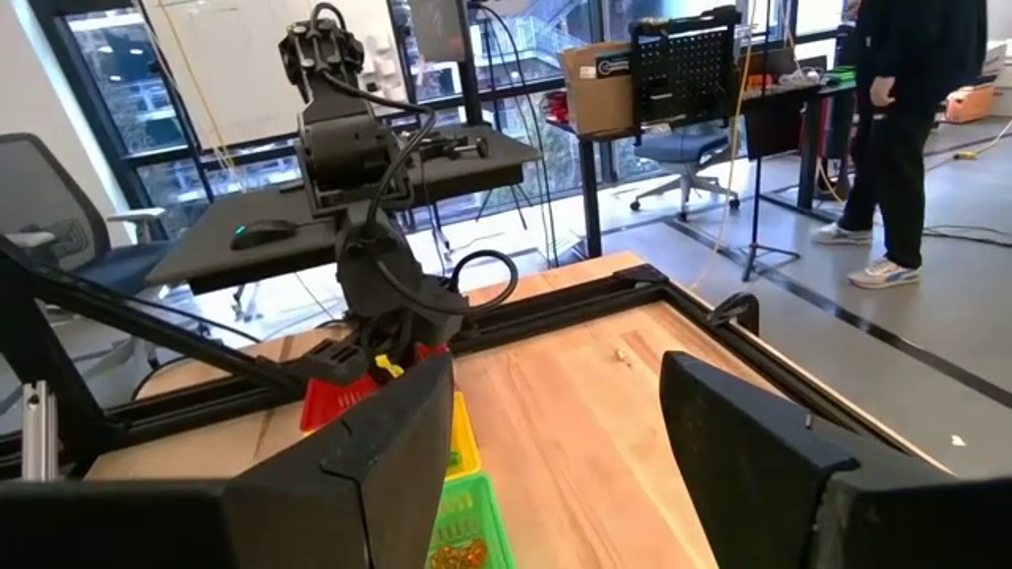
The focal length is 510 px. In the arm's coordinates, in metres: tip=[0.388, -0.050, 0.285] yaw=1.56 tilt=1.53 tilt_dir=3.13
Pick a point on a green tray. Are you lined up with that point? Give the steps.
Green tray: pixel (468, 519)
Where the gripper would land if it went straight down: below the image
Gap right in the image: about -0.086 m
Gap up in the image: about 0.208 m
Image right, in the arm's axes = (cos(yaw), sin(yaw)) = (cos(1.56), sin(1.56)) = (0.011, 1.000)
Image up, in the arm's axes = (-sin(yaw), cos(yaw)) = (-1.000, 0.011)
Move = gap right * image right + gap up * image up = -0.086 * (0.011, 1.000) + 0.208 * (-1.000, 0.011) = (-0.209, -0.084) m
New position = tip + move = (0.388, -0.050) + (-0.209, -0.084) = (0.179, -0.134) m
Distance to move = sqrt((-0.209)^2 + (-0.084)^2) = 0.225 m
Lined up (within 0.02 m)? 0.225 >= 0.02, so no
